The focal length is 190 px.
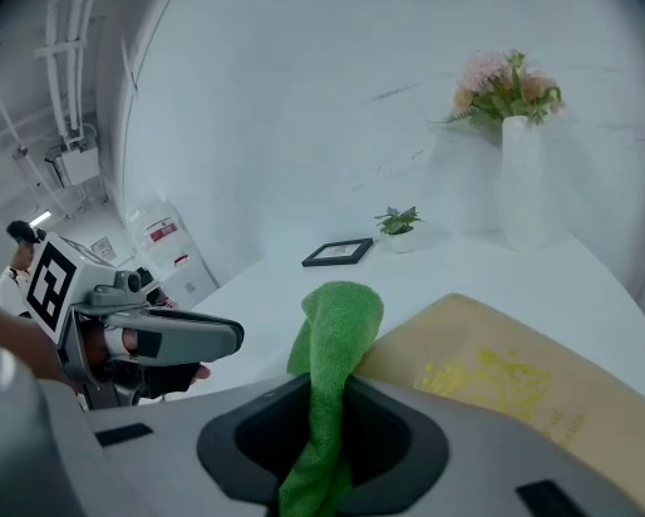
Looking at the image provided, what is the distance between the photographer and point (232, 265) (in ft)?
3.233

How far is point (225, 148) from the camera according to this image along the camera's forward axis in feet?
2.009

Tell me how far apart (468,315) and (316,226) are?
0.476 metres

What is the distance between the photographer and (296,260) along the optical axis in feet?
1.826

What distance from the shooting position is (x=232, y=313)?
0.403 m

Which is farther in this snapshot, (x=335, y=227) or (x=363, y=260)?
(x=335, y=227)

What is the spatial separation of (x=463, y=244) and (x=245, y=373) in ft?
1.418

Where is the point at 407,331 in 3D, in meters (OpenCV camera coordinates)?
(0.068, 0.058, 0.135)

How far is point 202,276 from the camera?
4.040ft

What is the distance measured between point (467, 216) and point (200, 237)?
1.291 meters

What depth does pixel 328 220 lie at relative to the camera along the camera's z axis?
527mm

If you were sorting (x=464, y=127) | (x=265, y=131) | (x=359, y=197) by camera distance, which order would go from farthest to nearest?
(x=265, y=131) → (x=359, y=197) → (x=464, y=127)

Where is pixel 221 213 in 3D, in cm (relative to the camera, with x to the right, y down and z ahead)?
(-46.1, -21.0, 81.5)

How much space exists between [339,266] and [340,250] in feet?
0.223

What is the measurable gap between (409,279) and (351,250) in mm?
182

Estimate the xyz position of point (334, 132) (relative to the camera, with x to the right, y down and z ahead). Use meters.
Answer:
(0.025, -0.294, 0.405)

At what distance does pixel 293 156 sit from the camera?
0.491 metres

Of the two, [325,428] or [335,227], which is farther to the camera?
[335,227]

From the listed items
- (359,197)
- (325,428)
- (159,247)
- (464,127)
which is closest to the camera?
(325,428)

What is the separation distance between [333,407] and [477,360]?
95 millimetres

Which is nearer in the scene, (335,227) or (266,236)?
(335,227)

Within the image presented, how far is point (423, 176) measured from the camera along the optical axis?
0.350 m

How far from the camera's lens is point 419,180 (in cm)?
35.7
